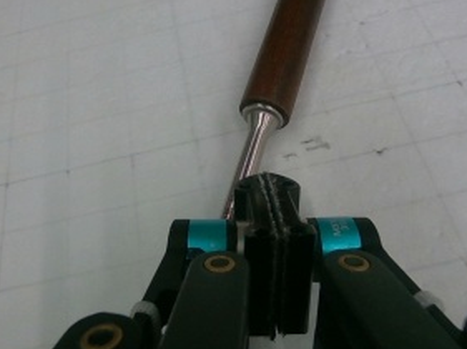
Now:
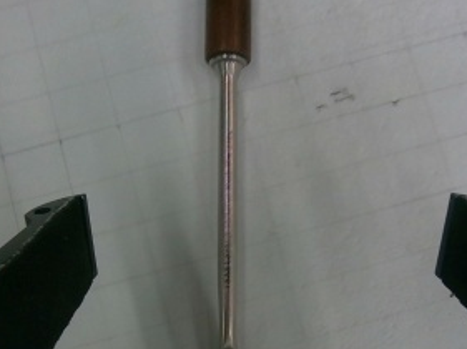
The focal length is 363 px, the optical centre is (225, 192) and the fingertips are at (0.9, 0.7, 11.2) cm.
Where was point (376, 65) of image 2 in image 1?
[355, 114]
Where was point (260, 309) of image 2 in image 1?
out of view
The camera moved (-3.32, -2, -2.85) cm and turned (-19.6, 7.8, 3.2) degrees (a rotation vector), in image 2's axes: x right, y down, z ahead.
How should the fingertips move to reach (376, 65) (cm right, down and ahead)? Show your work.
Match in image 1: (355, 114)
Lens distortion: small
Without the rotation = (355, 114) rotated by (19.6, -7.8, -3.2) degrees = (307, -33)
Shift in y = -33 − 65 = -98 px
Pixels from centre = -33 − 192 = -225 px
Depth = (focal length × move down − pixels from centre × move ahead) / shift = (363 × (-2) − (-225) × (-2.85)) / (-98) = (-726 − 641.25) / (-98) = -1367.25 / (-98) = 14.0 cm
Right of the camera = (x − centre x) × depth / focal length = (376 − 225) × 14.0 / 363 = 5.8 cm
Down from the camera = (y − centre y) × depth / focal length = (65 − 192) × 14.0 / 363 = -4.9 cm
Offset = (right, down, depth) − fingertips = (5.8, -4.9, 14.0) − (0.9, 0.7, 11.2) = (4.9, -5.6, 2.8) cm
Between the fingers? no
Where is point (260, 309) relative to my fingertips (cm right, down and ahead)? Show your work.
Match in image 1: out of view, so can't triangulate
Depth by eye ≈ 13.3 cm
Right of the camera = (x − centre x) × depth / focal length = (260 − 225) × 13.3 / 363 = 1.3 cm
Down from the camera = (y − centre y) × depth / focal length = (309 − 192) × 13.3 / 363 = 4.3 cm
Offset = (right, down, depth) − fingertips = (1.3, 4.3, 13.3) − (0.9, 0.7, 11.2) = (0.4, 3.6, 2.1) cm
Between the fingers? no
